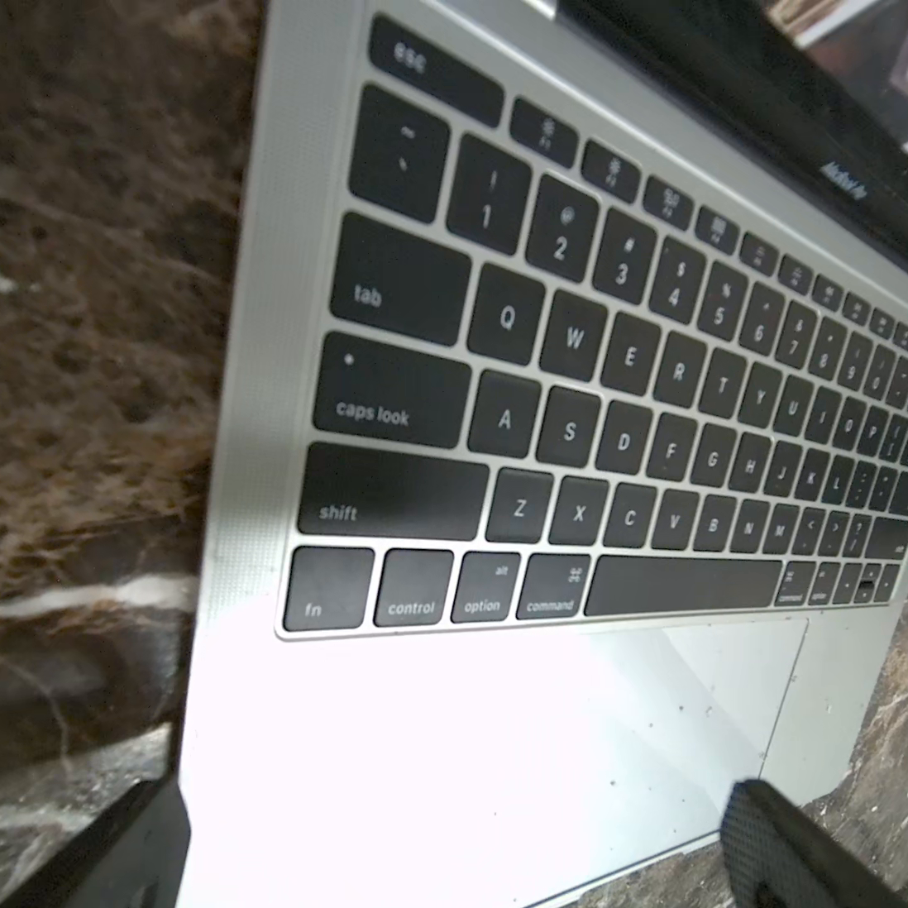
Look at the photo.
The laptop is located 10cm from the end effector's fingertips.
